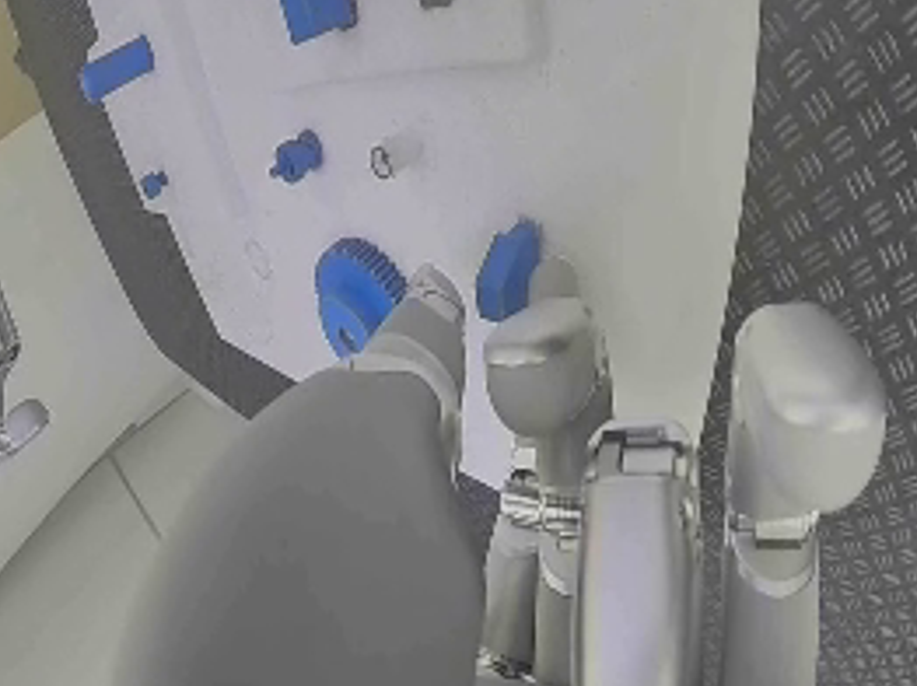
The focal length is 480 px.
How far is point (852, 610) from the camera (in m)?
0.133
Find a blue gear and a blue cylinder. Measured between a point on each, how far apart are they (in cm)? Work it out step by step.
Blue gear: at (358, 285), depth: about 19.0 cm
Blue cylinder: at (106, 75), depth: about 16.9 cm
Gap in the image plane: about 15.0 cm
Depth gap = 19.0 - 16.9 = 2.1 cm
Distance = sqrt(gap in the image plane^2 + depth gap^2) = sqrt(15.0^2 + 2.1^2) = 15.1 cm
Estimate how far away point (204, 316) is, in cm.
38.4
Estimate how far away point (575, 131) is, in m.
0.112
